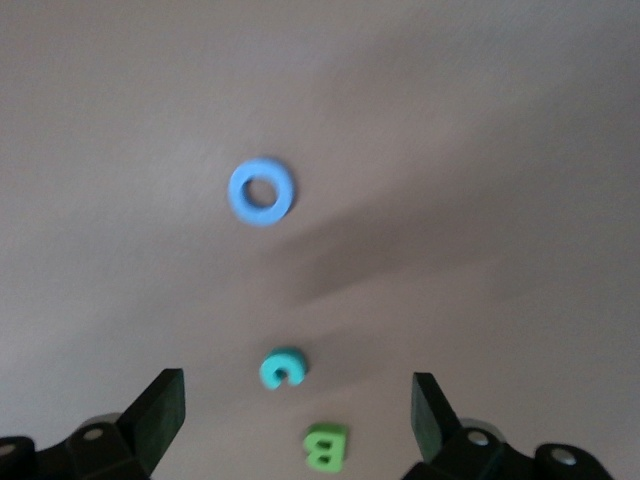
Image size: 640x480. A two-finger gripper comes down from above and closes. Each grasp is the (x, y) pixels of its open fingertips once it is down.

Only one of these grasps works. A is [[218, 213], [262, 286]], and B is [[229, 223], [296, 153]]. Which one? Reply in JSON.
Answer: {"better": "B", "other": "misses"}

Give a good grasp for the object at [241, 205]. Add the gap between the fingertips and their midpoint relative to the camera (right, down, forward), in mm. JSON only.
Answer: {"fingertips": [[228, 146], [295, 232]], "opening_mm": 54, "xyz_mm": [-31, -27, 198]}

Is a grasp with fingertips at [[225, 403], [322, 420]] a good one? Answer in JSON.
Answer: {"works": false, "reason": "misses"}

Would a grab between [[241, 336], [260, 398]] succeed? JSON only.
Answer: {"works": false, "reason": "slips"}

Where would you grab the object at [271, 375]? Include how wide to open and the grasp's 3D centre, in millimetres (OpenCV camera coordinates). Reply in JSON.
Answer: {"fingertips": [[246, 352], [321, 376]], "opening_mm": 47, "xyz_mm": [-23, 72, 230]}

